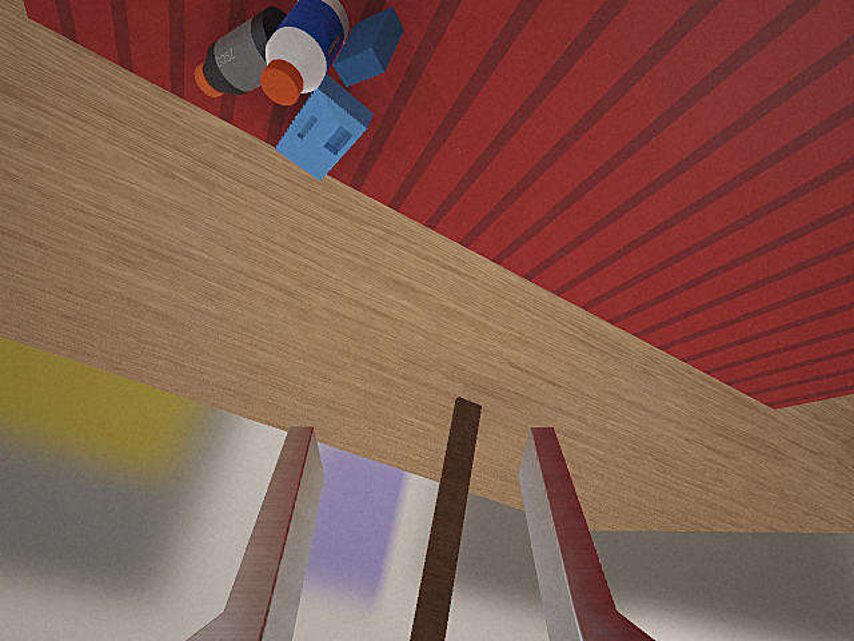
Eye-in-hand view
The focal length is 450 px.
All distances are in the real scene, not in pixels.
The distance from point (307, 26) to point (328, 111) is 0.10 metres.
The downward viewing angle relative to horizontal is 30 deg.
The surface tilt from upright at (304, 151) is 90 deg.
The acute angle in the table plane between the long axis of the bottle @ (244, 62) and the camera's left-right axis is 29 deg.
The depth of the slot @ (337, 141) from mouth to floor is 0.01 metres.
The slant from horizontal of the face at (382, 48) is 90 deg.
